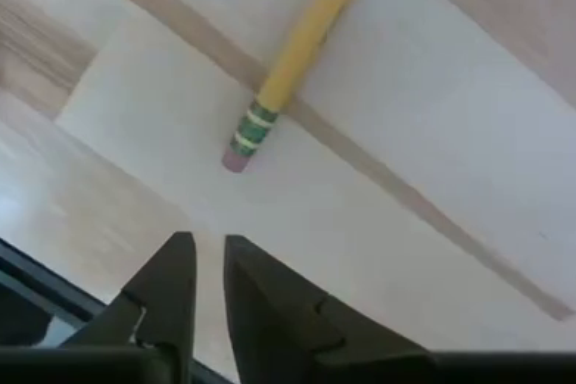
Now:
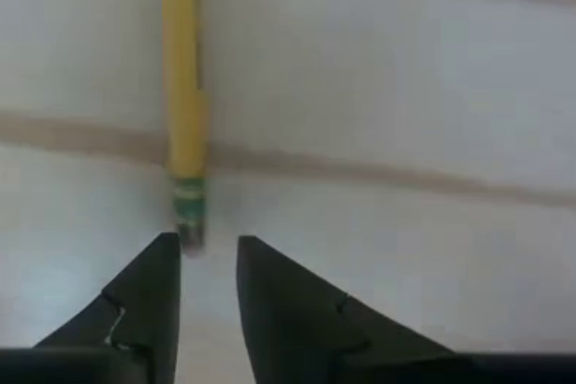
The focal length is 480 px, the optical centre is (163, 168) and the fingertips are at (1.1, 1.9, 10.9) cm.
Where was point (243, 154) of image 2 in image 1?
[312, 114]
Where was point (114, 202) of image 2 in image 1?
[197, 98]
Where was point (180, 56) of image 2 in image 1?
[323, 12]
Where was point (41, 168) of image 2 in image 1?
[159, 41]
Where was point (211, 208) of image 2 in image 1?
[267, 139]
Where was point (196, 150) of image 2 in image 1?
[283, 94]
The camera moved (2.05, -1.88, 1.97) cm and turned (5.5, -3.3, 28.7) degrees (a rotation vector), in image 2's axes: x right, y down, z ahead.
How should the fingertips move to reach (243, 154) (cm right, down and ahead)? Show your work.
In image 1: (312, 114)
Lens distortion: small
Without the rotation = (312, 114) rotated by (-5.5, 3.3, -28.7) degrees = (306, 86)
Parallax in y = 86 - 154 = -68 px
Pixels from centre = 86 - 168 = -82 px
Depth = (focal length * move down - pixels from centre * move ahead) / parallax = (480 * (-1.88) - (-82) * 1.97) / (-68) = (-902.4 - (-161.54)) / (-68) = -740.86 / (-68) = 10.9 cm
Right of the camera = (x - centre x) * depth / focal length = (243 - 163) * 10.9 / 480 = 1.8 cm
Down from the camera = (y - centre y) * depth / focal length = (154 - 168) * 10.9 / 480 = -0.3 cm
From the fingertips = (right, down, depth) - fingertips = (1.8, -0.3, 10.9) - (1.1, 1.9, 10.9) = (0.7, -2.2, 0.0) cm
Between the fingers? no
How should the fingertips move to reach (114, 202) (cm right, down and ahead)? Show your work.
In image 1: (197, 98)
Lens distortion: small
Without the rotation = (197, 98) rotated by (-5.5, 3.3, -28.7) degrees = (197, 128)
Parallax in x = 197 - 114 = 83 px
Pixels from centre = 197 - 163 = 34 px
Depth = (focal length * move right - pixels from centre * move ahead) / parallax = (480 * 2.05 - 34 * 1.97) / 83 = (984 - 66.98) / 83 = 917.02 / 83 = 11.0 cm
Right of the camera = (x - centre x) * depth / focal length = (114 - 163) * 11.0 / 480 = -1.1 cm
Down from the camera = (y - centre y) * depth / focal length = (202 - 168) * 11.0 / 480 = 0.8 cm
From the fingertips = (right, down, depth) - fingertips = (-1.1, 0.8, 11.0) - (1.1, 1.9, 10.9) = (-2.2, -1.1, 0.1) cm
Between the fingers? maybe
